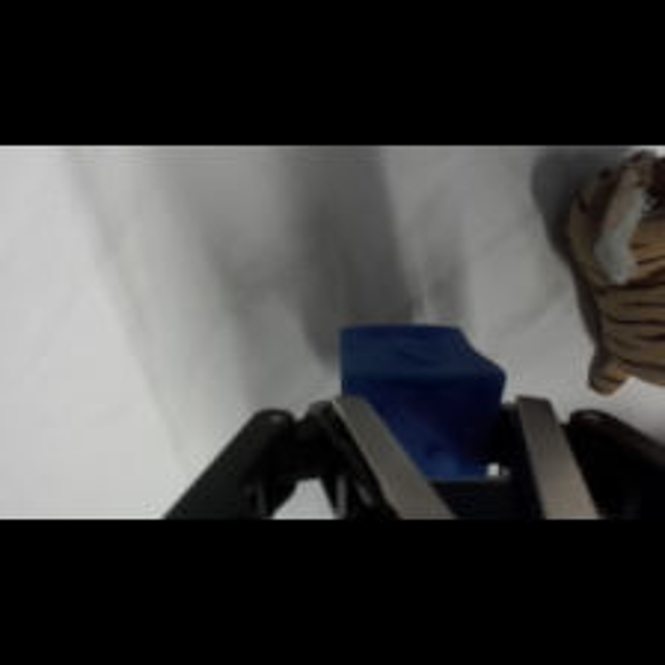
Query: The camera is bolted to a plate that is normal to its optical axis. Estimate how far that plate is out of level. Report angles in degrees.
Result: 17
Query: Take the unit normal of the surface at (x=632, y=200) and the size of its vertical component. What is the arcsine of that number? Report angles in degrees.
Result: 73
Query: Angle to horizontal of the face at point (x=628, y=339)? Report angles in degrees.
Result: 78
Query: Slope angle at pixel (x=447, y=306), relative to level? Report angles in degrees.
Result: 0
